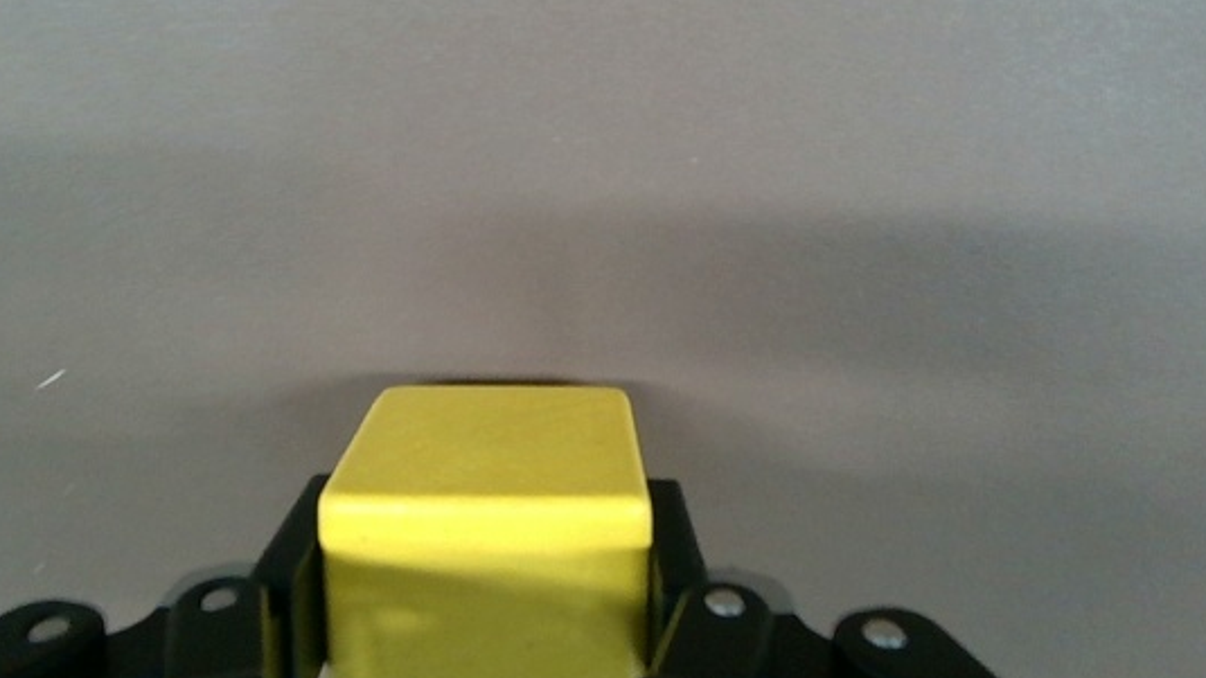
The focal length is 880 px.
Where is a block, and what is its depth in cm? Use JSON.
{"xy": [488, 568], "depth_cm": 13.2}
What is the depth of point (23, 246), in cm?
18.3
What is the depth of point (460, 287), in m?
0.186
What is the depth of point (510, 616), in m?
0.133
